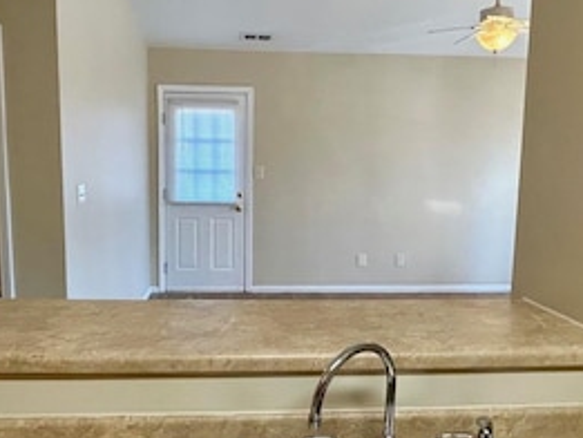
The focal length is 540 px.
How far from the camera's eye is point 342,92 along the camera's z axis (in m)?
5.42

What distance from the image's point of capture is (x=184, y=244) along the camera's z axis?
5538mm

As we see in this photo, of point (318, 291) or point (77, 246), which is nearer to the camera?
point (77, 246)

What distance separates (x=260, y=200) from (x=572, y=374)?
14.8ft

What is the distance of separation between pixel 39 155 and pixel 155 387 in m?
1.89

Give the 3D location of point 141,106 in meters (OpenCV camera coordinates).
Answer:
(-1.40, -1.05, 4.95)

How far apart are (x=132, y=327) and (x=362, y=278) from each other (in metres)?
4.76

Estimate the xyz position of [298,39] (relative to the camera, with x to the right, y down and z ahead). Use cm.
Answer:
(5, -169, 505)

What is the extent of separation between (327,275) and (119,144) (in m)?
2.65

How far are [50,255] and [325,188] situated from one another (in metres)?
3.37

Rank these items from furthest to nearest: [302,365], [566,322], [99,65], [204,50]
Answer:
1. [204,50]
2. [99,65]
3. [566,322]
4. [302,365]

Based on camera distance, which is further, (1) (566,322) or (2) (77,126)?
(2) (77,126)

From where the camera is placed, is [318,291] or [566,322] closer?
[566,322]

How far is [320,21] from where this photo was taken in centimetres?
469

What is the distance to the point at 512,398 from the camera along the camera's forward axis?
3.59 feet

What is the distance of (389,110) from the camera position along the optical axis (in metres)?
5.51

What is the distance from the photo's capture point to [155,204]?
17.8ft

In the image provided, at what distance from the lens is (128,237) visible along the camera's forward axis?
170 inches

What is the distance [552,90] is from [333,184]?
169 inches

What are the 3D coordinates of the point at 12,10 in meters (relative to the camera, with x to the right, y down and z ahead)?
(-1.30, -0.97, 2.45)

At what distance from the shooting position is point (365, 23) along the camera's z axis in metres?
4.75

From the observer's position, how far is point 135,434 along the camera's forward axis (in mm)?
998

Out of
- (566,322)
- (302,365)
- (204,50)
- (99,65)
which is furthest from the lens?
(204,50)
